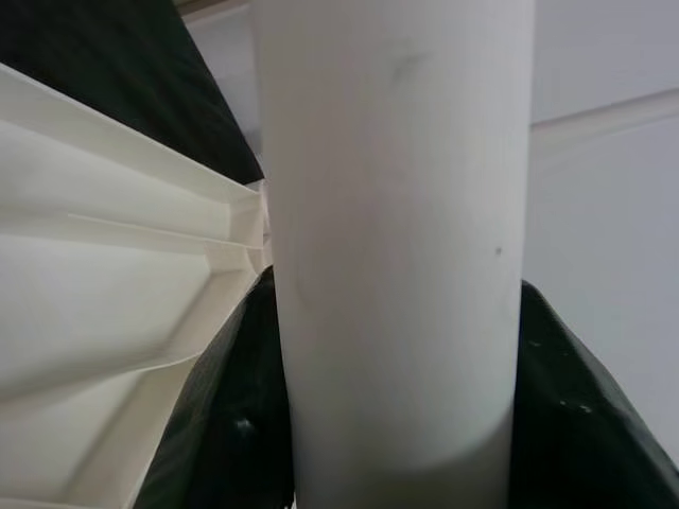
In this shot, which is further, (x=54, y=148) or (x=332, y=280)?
(x=54, y=148)

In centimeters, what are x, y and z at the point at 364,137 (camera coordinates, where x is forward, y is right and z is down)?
(5.4, 0.3, -1.4)

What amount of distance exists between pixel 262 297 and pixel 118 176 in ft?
0.816

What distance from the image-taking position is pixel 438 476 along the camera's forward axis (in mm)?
58

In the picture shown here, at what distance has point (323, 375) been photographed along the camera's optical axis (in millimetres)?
59

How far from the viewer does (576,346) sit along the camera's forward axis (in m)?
0.062

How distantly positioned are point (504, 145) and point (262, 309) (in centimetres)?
4.3

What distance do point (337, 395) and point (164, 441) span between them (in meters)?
0.024

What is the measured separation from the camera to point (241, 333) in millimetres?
65

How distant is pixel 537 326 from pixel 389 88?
4.1 centimetres

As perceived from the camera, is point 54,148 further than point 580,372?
Yes

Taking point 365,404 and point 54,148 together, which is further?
point 54,148

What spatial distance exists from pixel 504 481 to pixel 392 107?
2.20 inches

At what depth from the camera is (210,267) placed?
356 mm

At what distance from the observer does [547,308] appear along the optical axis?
0.070m

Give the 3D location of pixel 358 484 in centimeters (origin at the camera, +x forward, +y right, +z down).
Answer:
(5.9, 0.2, 3.2)

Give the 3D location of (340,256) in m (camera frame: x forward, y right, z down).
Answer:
(0.056, 0.000, 0.000)

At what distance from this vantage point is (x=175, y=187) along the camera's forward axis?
332 mm

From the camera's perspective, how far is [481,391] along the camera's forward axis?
57 mm

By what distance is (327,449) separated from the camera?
60mm
